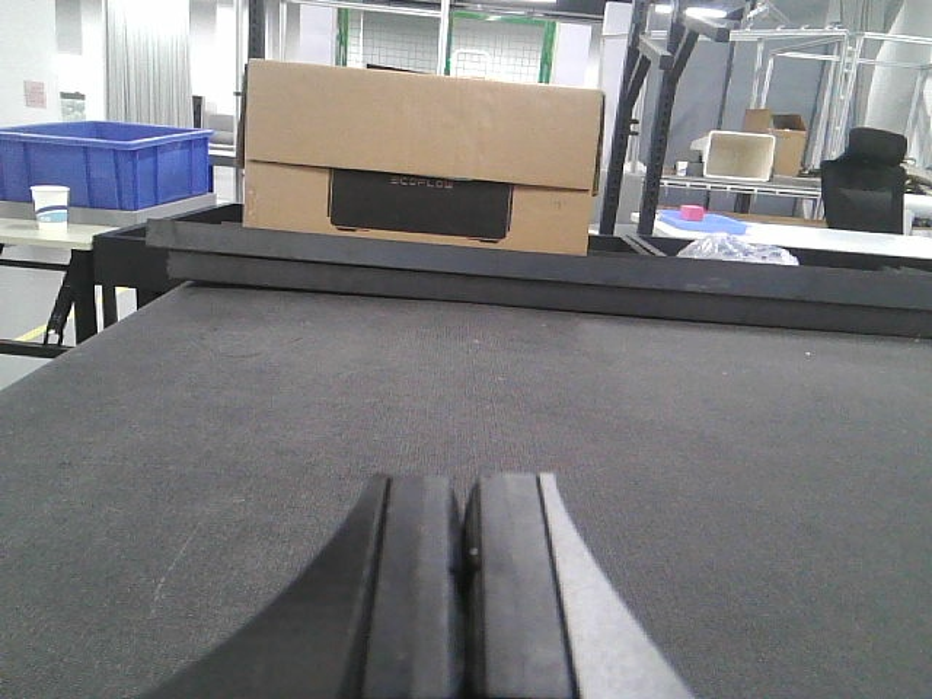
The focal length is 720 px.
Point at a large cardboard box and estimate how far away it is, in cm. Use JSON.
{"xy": [424, 162], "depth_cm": 92.4}
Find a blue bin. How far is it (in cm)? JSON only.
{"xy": [102, 162], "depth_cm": 143.9}
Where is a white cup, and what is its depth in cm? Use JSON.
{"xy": [51, 204], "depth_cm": 139.3}
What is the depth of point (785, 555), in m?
0.429
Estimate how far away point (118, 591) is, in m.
0.357
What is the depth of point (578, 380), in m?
0.700
